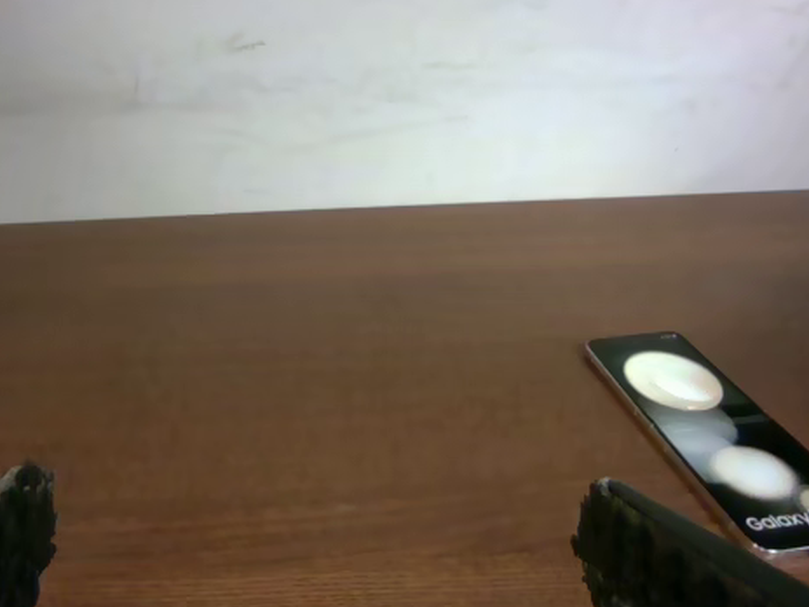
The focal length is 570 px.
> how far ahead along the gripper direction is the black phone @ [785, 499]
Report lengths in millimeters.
141 millimeters
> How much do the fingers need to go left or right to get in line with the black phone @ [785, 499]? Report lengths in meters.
0.232 meters right
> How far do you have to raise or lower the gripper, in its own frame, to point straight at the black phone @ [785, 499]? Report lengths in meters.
0.140 meters down
